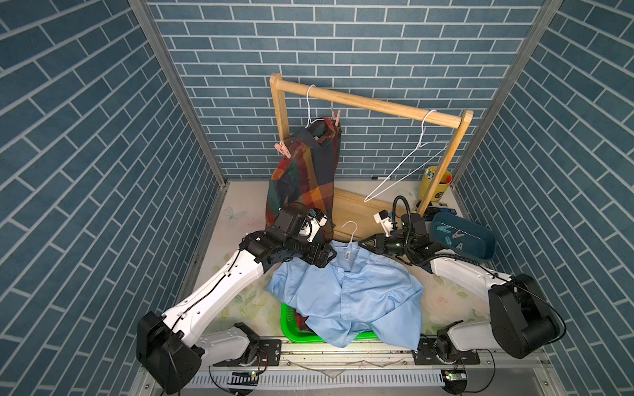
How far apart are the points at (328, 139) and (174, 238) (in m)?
0.656
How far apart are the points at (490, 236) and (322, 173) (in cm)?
74.1
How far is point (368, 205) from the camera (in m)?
1.103
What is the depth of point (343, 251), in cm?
86.4
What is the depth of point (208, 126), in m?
1.033
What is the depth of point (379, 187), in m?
0.676
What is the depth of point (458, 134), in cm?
59.0
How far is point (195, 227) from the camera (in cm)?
104.2
